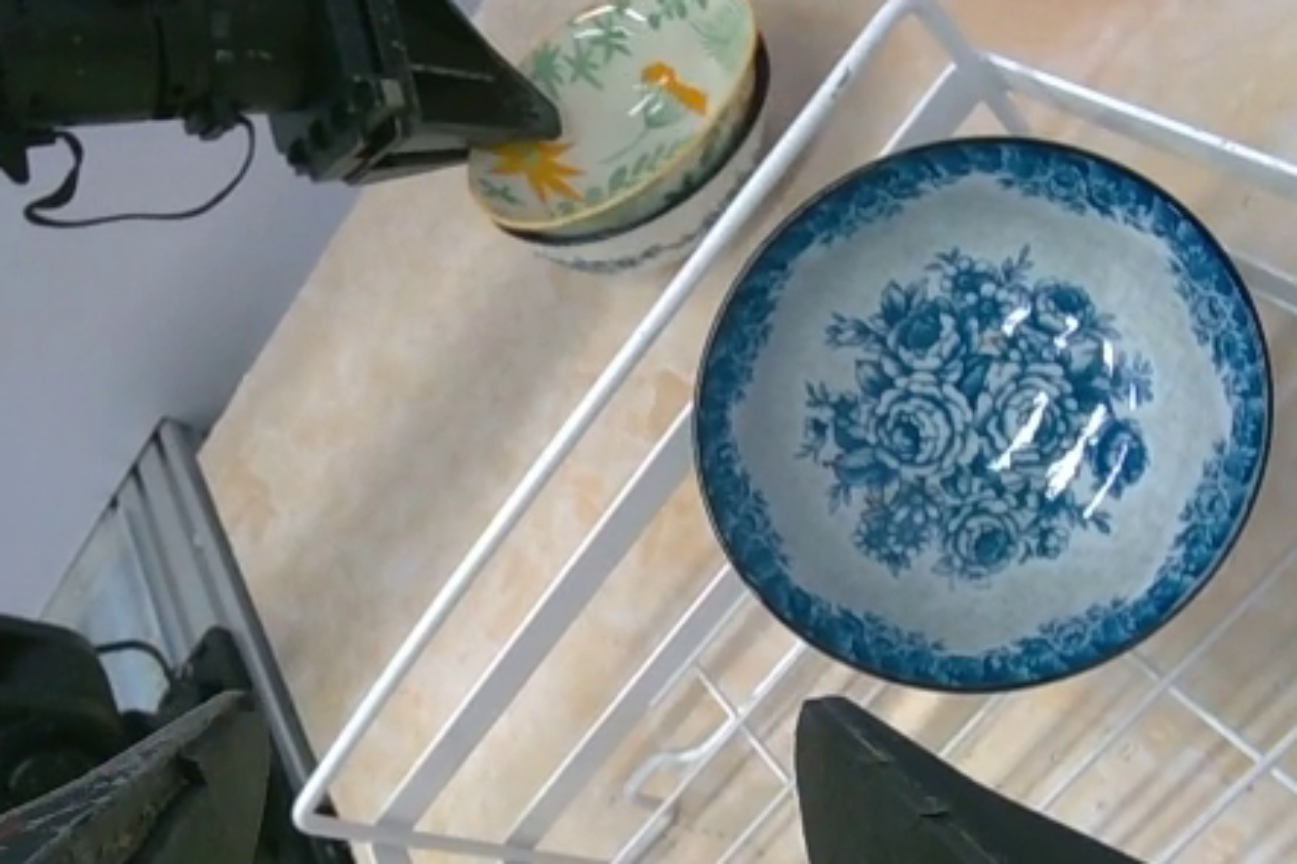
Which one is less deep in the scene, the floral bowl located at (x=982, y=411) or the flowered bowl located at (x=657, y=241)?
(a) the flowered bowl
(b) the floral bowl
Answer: (b)
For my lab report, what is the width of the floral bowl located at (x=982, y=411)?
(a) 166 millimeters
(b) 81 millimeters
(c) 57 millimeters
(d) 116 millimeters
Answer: (d)
